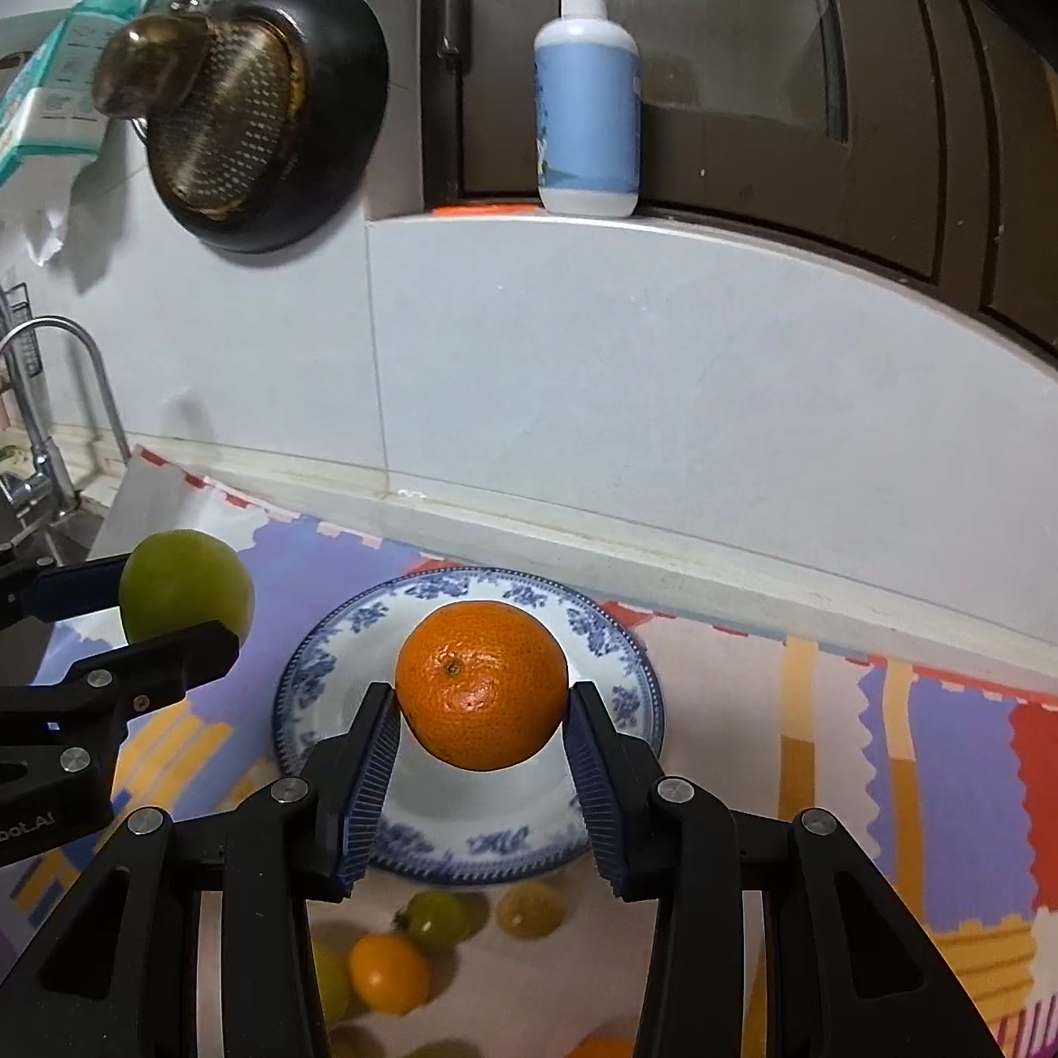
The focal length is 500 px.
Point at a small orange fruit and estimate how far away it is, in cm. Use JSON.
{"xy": [480, 681], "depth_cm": 9.8}
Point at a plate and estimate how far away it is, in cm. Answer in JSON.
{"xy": [448, 828], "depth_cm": 21.5}
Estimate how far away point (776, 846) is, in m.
0.057
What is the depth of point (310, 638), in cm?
30.3
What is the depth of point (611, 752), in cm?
7.9
